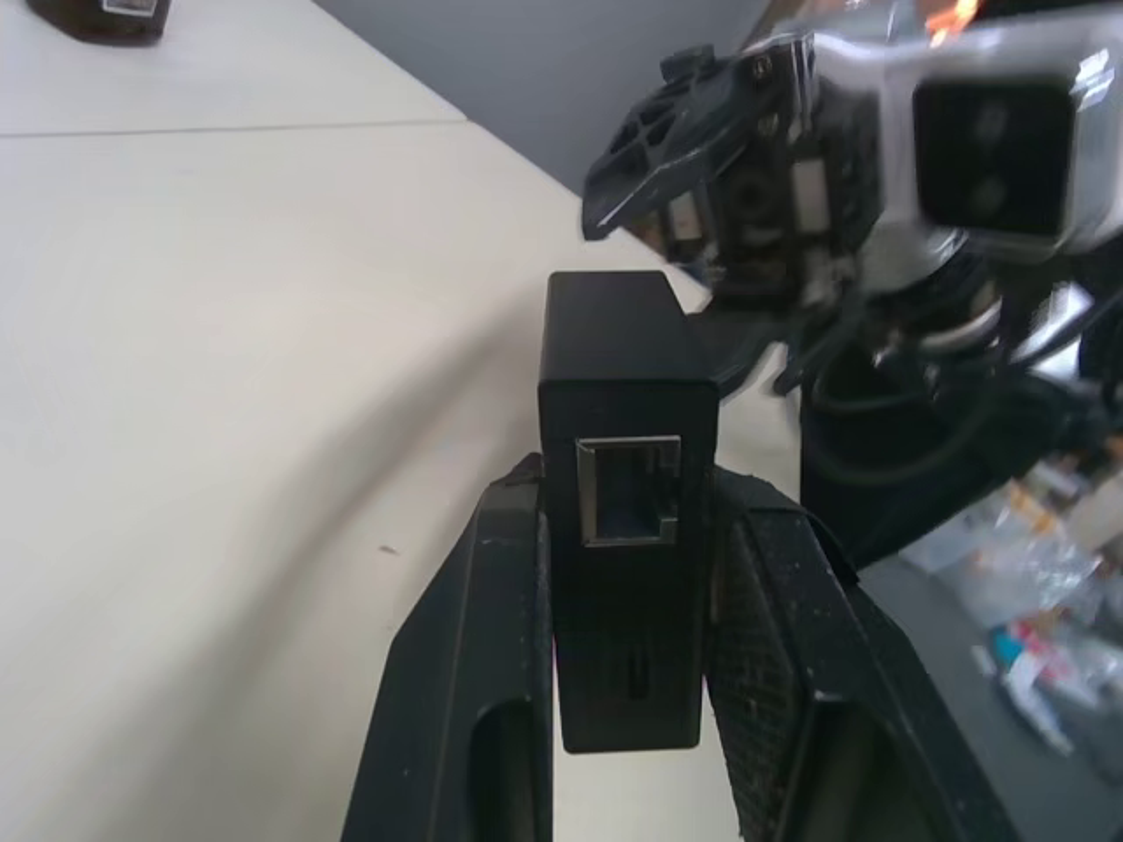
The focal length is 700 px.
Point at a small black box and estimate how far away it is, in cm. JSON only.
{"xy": [625, 386], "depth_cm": 7.7}
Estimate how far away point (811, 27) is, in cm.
17.7
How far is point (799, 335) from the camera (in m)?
0.22
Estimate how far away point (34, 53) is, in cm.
31.9
